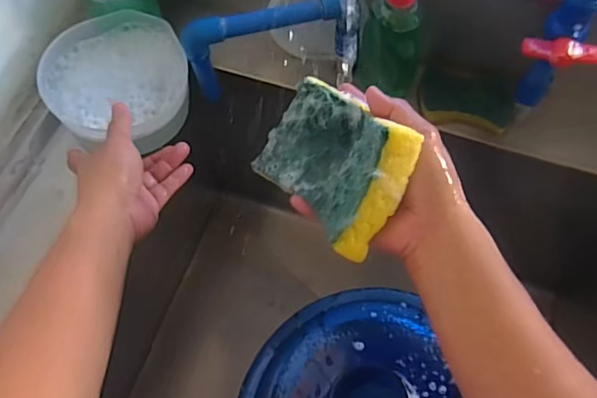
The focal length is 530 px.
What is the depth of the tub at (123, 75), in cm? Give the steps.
Opposite edges: (36, 81), (189, 82)
True size ≈ 16.4 cm
Size in the image = √((189 − 36)² + (82 − 81)²) = 153 px
Distance = focal length × true size ÷ size in the image = 530 × 16.4 ÷ 153 = 56.8 cm
